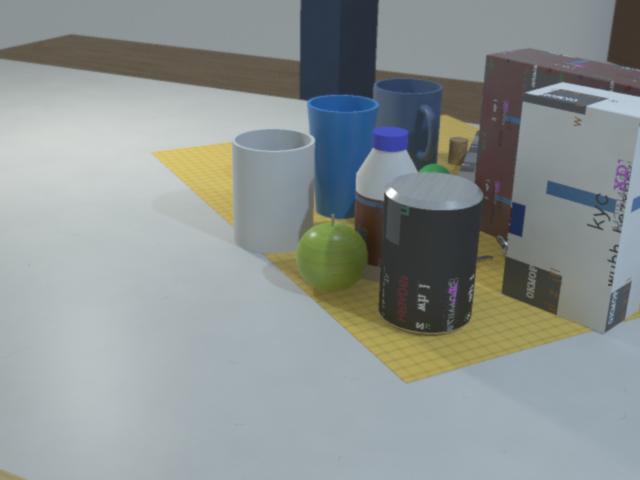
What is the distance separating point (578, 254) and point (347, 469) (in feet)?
0.885

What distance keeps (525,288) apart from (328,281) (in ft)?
0.534

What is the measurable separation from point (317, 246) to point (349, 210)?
18.5cm

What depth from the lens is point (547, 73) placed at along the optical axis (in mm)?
750

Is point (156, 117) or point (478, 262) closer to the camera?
point (478, 262)

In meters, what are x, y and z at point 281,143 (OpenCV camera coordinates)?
(-0.037, -0.093, 0.833)

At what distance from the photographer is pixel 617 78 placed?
713 millimetres

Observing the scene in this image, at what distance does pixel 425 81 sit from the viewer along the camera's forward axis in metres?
1.050

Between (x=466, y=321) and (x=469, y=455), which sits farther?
(x=466, y=321)

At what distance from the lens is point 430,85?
1046 mm

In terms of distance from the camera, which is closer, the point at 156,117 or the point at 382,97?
the point at 382,97

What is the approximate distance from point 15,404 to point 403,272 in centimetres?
28.7

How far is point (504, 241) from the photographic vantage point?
810 millimetres

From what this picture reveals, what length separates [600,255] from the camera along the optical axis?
0.652 m

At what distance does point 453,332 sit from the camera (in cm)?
66.7

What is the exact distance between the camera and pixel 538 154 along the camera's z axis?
66.7 cm

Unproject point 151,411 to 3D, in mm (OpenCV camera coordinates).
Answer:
(-110, 112, 563)
